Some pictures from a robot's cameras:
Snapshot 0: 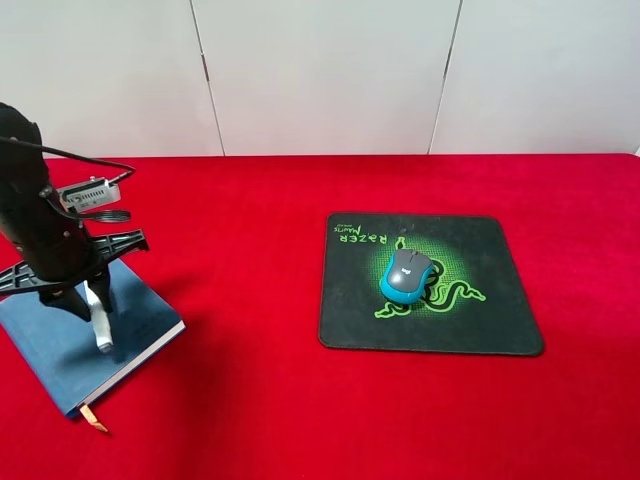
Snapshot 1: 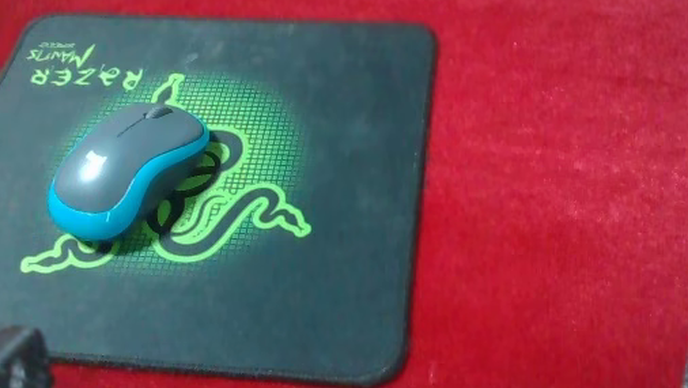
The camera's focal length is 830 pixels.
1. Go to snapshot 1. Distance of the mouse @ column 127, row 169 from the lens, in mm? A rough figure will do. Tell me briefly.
The mouse @ column 127, row 169 sits 408 mm from the camera.
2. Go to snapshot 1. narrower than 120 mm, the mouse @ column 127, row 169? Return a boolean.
True
